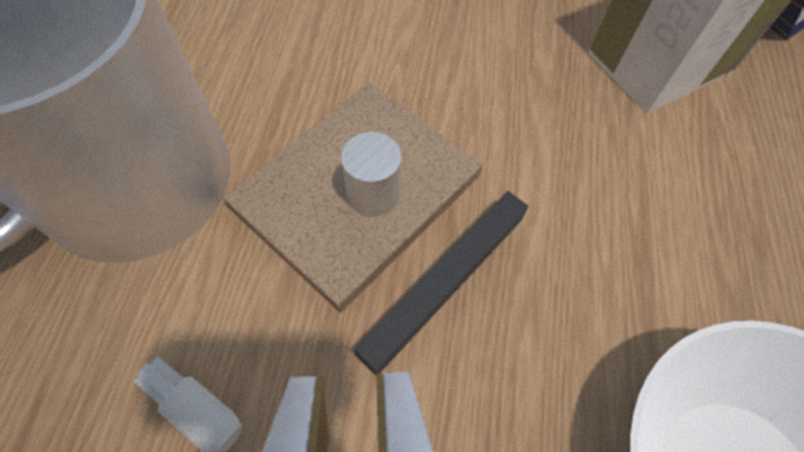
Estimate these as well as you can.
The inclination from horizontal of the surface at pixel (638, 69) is 90 degrees.
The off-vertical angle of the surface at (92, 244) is 0 degrees.
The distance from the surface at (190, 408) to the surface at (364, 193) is 10 centimetres.
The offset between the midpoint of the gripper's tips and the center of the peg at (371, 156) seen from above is 11 centimetres.
